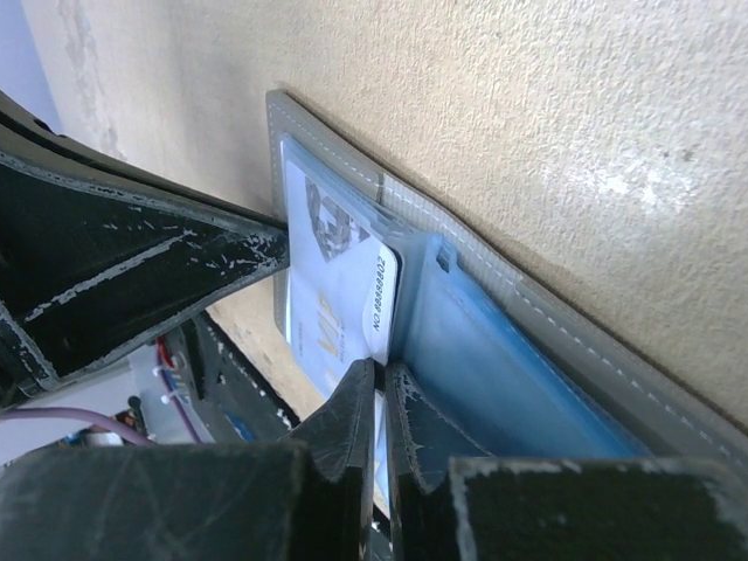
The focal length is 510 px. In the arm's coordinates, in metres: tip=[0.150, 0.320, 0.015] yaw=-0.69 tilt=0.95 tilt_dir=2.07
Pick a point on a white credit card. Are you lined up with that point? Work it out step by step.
White credit card: at (344, 263)
Going straight down, the gripper lands at: (406, 365)
Offset right in the image ≈ -0.013 m
Offset up in the image ≈ 0.032 m
Image right, in the arm's axes = (cos(yaw), sin(yaw)) = (cos(-0.69), sin(-0.69)) = (0.771, -0.637)
Image up, in the arm's axes = (-sin(yaw), cos(yaw)) = (0.637, 0.771)
Move = offset right · image right + offset up · image up = -0.013 · (0.771, -0.637) + 0.032 · (0.637, 0.771) = (0.010, 0.033) m
Goal = tip + move = (0.150, 0.320) + (0.010, 0.033) = (0.160, 0.353) m
Length of the move = √(0.010² + 0.033²) = 0.034 m
Lined up (within 0.02 m)? 0.034 ≥ 0.02, so no
